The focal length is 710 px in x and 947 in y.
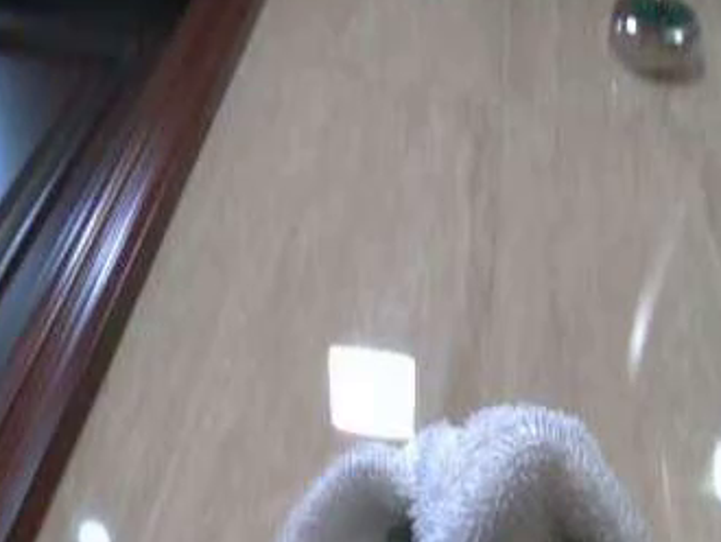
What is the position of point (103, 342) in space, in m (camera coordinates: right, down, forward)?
(-0.165, 0.035, 0.469)

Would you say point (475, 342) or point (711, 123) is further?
point (711, 123)

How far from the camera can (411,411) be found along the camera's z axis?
0.448 m

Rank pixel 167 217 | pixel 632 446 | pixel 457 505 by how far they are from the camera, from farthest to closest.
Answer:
pixel 167 217 → pixel 632 446 → pixel 457 505

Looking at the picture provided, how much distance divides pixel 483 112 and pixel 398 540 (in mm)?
484

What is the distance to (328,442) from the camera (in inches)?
17.20

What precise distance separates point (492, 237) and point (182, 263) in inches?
9.07

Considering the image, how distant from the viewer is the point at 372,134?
61.5cm

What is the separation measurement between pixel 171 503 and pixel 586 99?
0.454 metres

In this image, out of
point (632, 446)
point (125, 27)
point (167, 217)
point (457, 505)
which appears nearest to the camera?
point (457, 505)

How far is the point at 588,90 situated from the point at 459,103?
4.96 inches

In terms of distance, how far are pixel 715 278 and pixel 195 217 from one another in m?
0.395

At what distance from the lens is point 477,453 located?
0.580 feet

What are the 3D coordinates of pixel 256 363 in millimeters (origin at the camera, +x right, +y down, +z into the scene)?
(-68, 47, 475)

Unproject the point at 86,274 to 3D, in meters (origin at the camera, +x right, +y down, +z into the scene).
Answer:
(-0.186, 0.002, 0.498)

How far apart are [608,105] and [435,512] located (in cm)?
53.8

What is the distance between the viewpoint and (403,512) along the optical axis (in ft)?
0.626

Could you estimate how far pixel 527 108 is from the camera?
641mm

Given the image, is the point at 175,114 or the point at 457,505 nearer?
the point at 457,505

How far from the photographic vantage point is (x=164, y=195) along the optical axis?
55.4 cm

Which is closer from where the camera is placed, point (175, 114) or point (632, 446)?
point (632, 446)

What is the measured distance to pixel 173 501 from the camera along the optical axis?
16.49 inches

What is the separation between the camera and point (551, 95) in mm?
655
